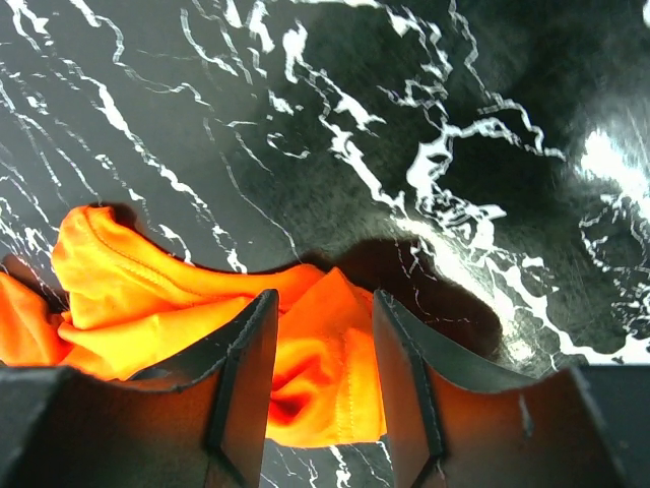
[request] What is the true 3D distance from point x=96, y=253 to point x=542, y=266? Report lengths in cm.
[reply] 27.0 cm
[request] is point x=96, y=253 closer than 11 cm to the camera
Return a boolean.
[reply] False
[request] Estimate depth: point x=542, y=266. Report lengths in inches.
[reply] 6.2 in
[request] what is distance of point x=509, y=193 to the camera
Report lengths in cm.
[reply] 15.4 cm
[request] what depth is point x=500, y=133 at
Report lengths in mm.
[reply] 148 mm
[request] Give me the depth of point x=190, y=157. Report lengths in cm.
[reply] 22.6 cm
